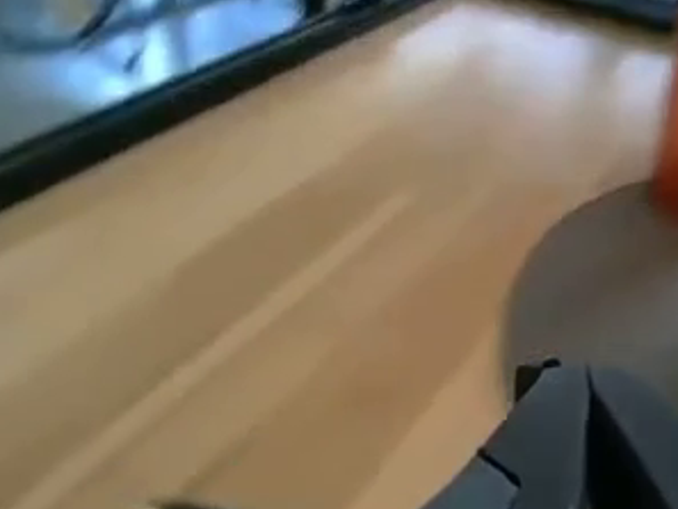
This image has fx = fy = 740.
Checking: how far is the spot at (549, 409) from my camera right now in cm?
Answer: 8 centimeters, roughly.
Work out whether the spot at (218, 295) or the spot at (55, 55) is the more distant one.
Answer: The spot at (55, 55) is farther.
How far off is the spot at (151, 345) from whoever took this picture in cm?
Answer: 32 centimeters from the camera.
What's the z-distance of the spot at (464, 366) from the camera in cm?
Answer: 30 centimeters, roughly.
The spot at (55, 55) and the spot at (218, 295): distance in cm?
Answer: Estimated: 216 centimeters.
